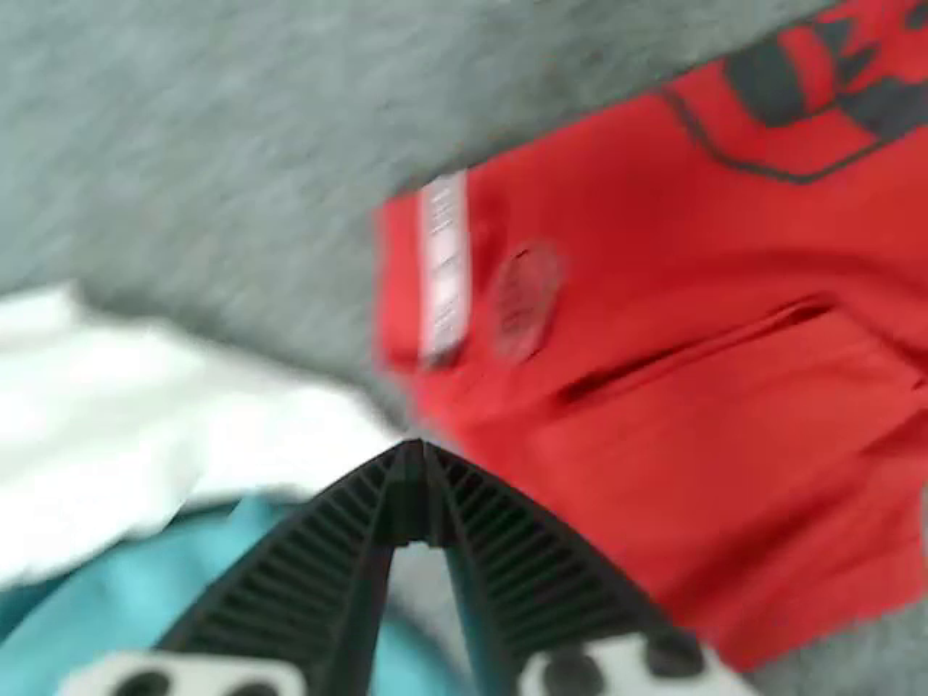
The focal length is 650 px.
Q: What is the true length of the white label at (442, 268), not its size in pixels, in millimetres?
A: 57
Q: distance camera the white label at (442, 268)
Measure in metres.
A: 0.19
